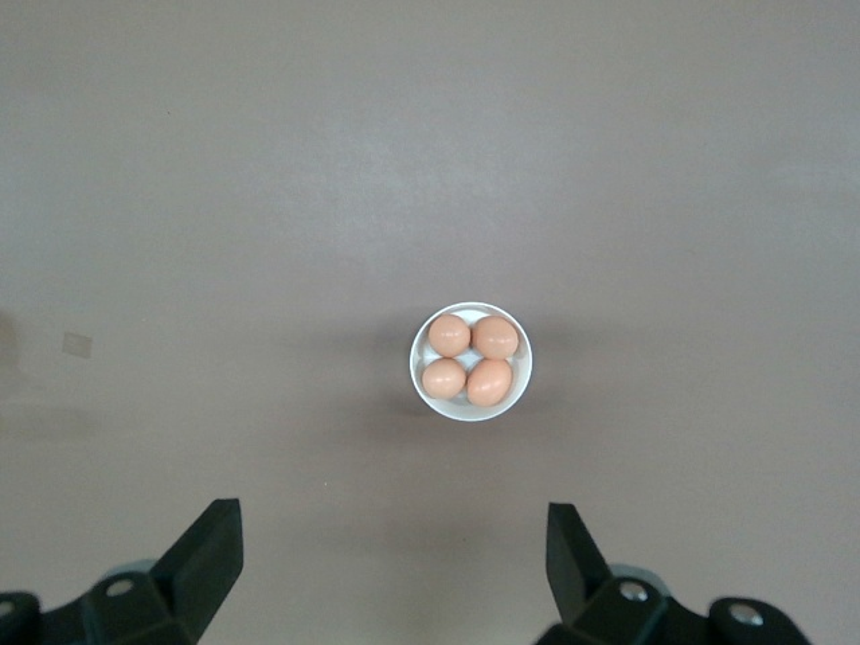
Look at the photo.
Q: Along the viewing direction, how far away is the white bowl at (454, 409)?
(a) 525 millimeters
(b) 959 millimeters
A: a
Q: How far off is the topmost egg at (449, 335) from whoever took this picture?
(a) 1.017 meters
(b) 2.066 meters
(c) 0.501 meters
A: c
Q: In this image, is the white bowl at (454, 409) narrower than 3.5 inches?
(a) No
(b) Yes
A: a
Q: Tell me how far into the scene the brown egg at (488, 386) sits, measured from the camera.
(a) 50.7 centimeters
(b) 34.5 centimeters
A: a
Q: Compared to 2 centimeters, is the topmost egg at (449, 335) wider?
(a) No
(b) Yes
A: b
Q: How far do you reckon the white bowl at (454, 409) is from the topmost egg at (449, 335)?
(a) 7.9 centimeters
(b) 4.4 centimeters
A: a
